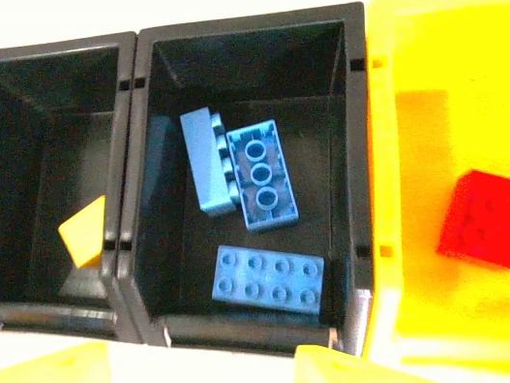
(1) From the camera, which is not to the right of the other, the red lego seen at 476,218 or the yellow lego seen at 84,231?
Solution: The yellow lego.
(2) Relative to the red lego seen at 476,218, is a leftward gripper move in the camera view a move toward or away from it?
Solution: Away from.
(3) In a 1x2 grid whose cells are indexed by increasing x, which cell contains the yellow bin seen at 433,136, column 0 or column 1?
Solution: Column 1.
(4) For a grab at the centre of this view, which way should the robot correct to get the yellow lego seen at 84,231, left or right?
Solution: Left.
